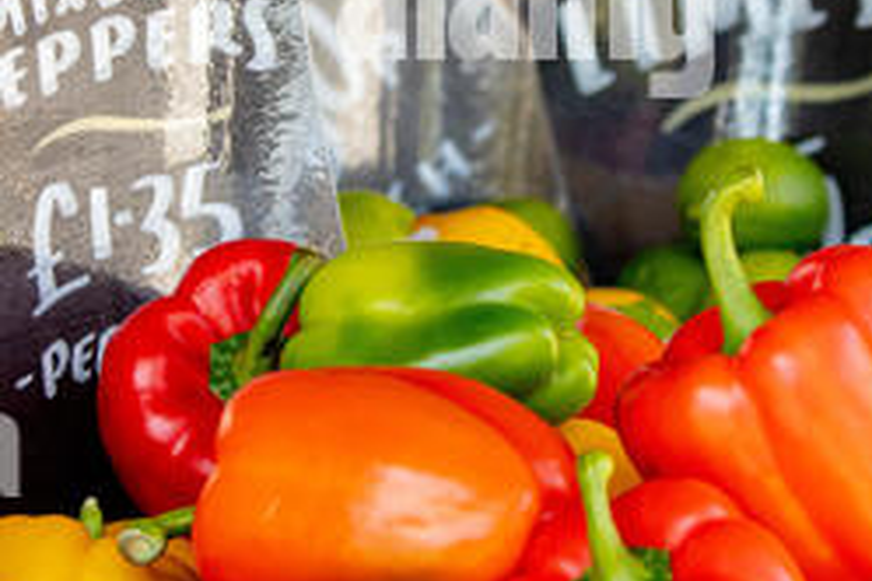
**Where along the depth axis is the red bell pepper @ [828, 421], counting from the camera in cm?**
86.1 cm

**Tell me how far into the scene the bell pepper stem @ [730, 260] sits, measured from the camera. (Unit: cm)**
88.0 cm

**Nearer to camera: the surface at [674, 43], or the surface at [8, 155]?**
the surface at [8, 155]

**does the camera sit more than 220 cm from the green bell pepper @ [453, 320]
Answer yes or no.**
no

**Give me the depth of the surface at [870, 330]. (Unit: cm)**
87.2 cm

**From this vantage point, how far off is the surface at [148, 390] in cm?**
92.8 cm

